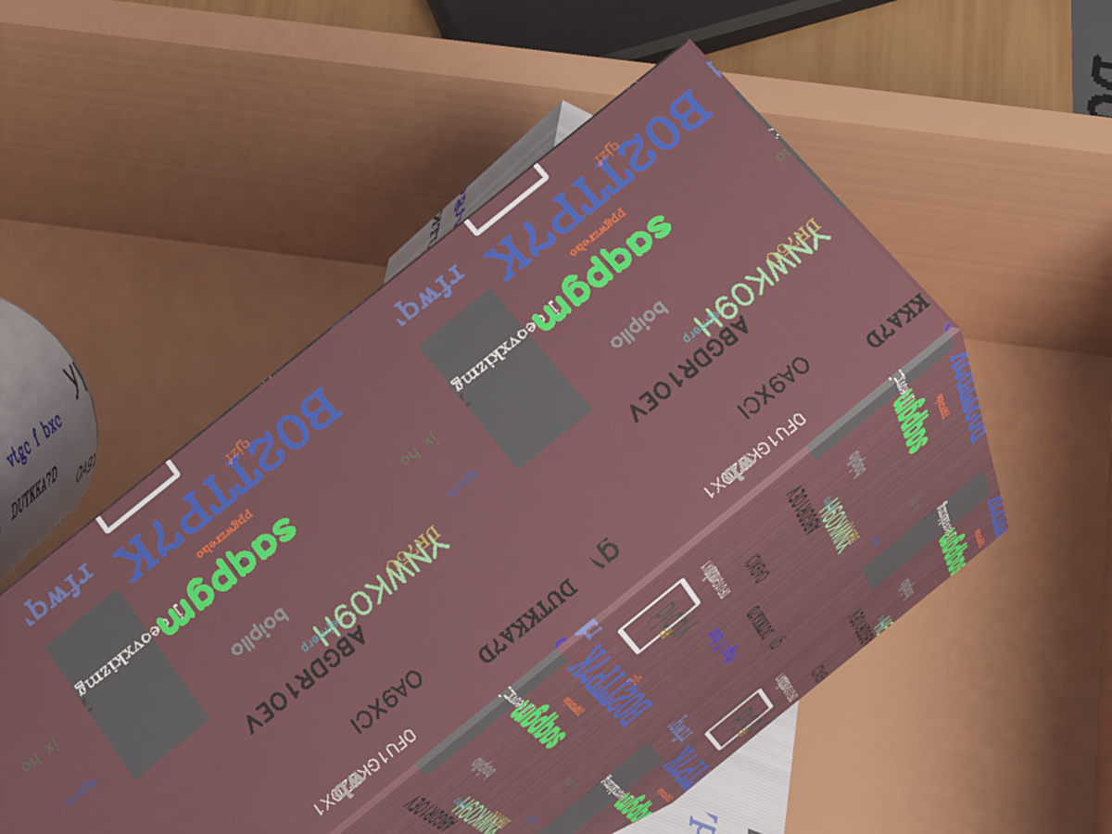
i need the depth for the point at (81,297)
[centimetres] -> roughly 57.2 cm
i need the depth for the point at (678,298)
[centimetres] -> roughly 35.7 cm
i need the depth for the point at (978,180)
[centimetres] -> roughly 51.7 cm
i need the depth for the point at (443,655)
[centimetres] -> roughly 34.8 cm
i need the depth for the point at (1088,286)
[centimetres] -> roughly 54.3 cm
